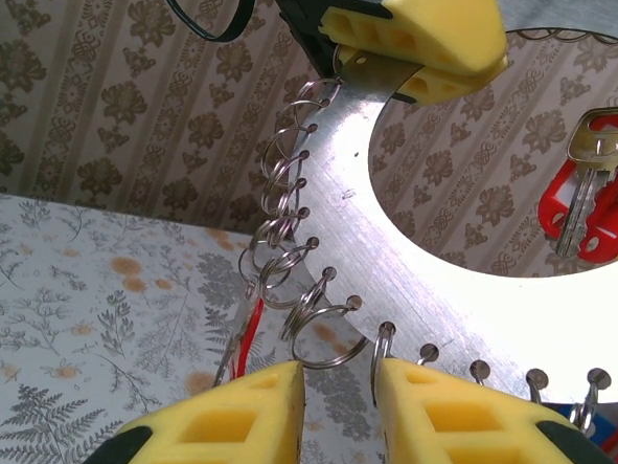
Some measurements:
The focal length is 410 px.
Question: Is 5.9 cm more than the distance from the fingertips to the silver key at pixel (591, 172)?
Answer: no

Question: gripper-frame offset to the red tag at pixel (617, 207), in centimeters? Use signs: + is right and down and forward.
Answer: (8.9, -2.1, 4.9)

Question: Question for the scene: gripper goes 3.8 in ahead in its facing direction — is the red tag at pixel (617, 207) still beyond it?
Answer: no

